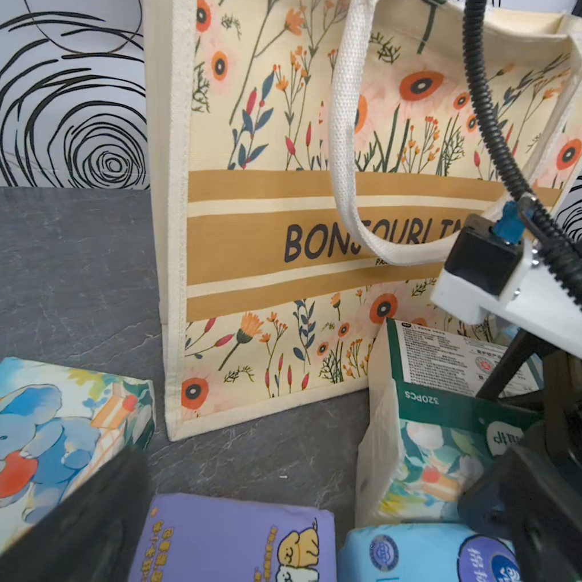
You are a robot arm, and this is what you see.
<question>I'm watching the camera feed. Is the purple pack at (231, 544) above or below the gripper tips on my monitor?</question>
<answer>Below</answer>
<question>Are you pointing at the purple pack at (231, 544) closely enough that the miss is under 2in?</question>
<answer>No</answer>
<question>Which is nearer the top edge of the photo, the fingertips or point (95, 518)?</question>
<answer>The fingertips</answer>
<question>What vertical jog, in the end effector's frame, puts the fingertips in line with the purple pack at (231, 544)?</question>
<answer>4.6in down</answer>
